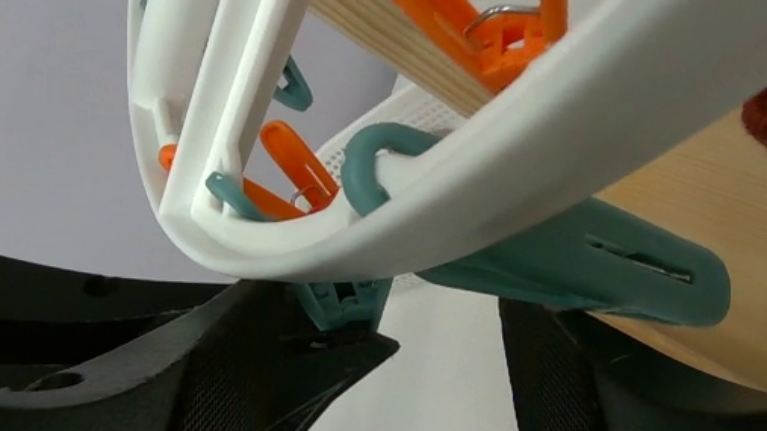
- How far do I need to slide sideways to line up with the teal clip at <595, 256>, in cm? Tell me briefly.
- That's 3.7 centimeters to the right.
